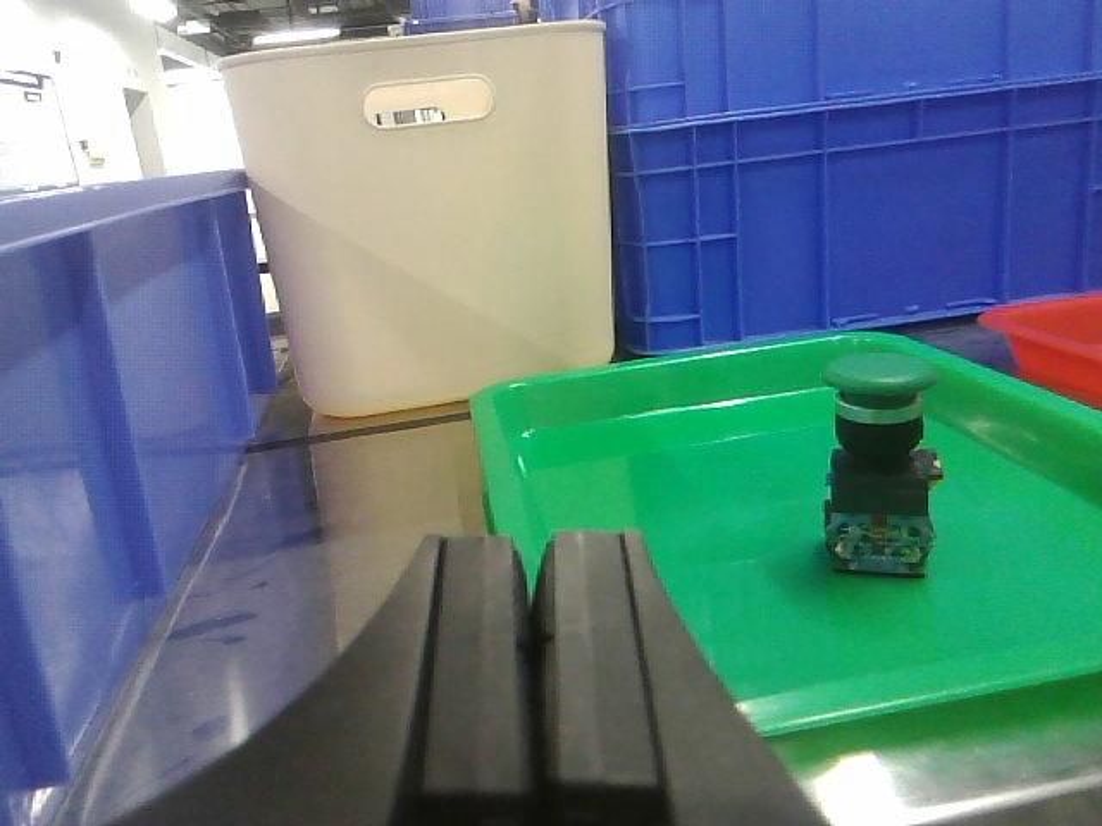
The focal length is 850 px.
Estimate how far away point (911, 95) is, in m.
0.576
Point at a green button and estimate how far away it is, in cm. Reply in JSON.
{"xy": [879, 462], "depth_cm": 30.0}
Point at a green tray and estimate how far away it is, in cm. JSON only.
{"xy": [689, 432], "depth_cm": 47.2}
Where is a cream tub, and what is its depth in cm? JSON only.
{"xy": [433, 207], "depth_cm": 52.4}
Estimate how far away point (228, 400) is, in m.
0.482
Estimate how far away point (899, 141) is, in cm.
58.6
